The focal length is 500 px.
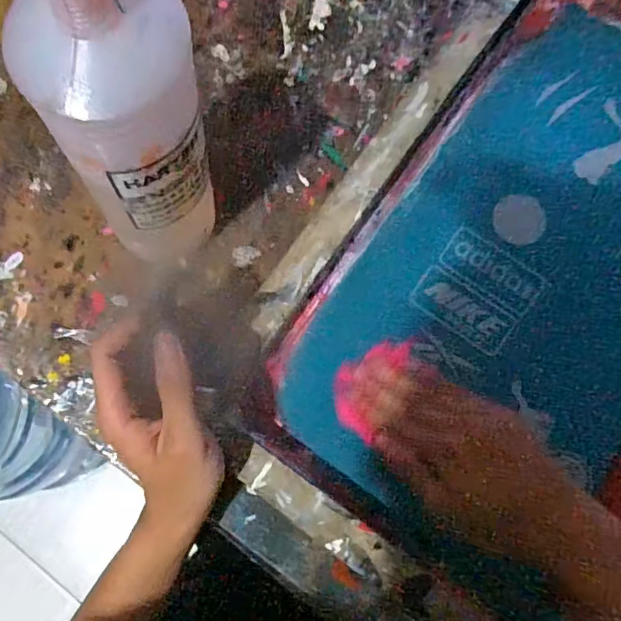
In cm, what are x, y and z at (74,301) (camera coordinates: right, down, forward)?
(-19.4, -0.7, 38.9)

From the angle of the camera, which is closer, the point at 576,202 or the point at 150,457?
the point at 150,457

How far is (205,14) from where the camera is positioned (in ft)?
1.52

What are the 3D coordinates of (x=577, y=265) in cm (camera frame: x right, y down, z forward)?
(21.1, -3.4, 44.6)

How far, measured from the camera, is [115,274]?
1.310 ft

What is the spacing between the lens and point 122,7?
20.8 cm

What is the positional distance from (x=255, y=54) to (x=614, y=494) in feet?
1.51

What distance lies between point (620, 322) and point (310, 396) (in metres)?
0.25

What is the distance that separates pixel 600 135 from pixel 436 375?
0.26 metres

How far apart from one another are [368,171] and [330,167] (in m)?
0.05

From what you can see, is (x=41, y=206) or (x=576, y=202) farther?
(x=576, y=202)

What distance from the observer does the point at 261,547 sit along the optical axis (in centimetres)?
36.8

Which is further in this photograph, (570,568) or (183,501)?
(570,568)

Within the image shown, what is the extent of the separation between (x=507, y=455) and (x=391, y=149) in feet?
0.81

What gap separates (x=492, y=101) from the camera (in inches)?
18.64

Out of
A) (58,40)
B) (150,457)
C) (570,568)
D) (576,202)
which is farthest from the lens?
(576,202)

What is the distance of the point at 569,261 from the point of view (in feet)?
1.46

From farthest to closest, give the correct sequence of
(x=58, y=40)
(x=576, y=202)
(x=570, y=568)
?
(x=576, y=202) > (x=570, y=568) > (x=58, y=40)

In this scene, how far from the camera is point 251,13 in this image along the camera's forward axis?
0.47 m

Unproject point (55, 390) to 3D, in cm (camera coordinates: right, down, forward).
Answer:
(-20.2, 6.4, 37.2)

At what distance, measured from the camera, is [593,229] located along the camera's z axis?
17.94 inches

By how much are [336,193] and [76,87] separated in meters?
0.22

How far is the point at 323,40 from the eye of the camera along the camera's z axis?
0.47m
